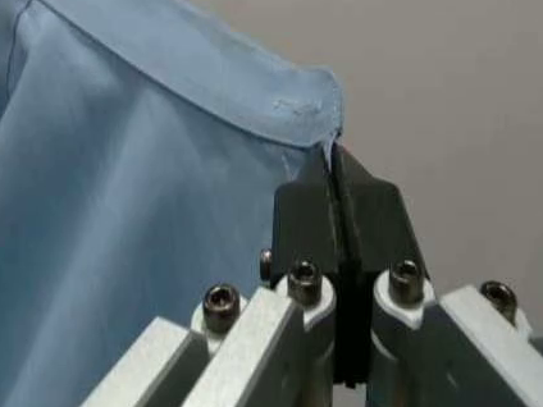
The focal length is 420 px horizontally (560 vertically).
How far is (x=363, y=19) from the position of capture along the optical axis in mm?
829

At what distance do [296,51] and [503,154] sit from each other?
1.403 feet

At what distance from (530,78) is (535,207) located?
18.1 centimetres

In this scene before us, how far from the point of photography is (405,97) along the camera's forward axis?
2.590ft

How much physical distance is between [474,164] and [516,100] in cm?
11.9

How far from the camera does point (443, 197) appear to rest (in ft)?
2.464

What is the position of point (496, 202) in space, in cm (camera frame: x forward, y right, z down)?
(72.7, 40.6, -0.1)

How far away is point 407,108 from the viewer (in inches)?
30.95

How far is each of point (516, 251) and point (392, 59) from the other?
1.152 ft

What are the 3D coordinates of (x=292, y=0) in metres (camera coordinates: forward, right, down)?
(0.874, 0.047, -0.328)

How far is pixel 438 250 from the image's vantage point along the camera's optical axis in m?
0.744

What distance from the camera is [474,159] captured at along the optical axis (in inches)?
29.29

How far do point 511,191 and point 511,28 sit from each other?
9.27 inches

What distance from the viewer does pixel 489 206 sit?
0.729 meters

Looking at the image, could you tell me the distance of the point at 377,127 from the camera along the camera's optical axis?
79.8cm

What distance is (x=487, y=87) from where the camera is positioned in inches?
29.58

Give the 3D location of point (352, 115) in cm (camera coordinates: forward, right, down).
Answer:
(79.6, 16.0, -12.9)
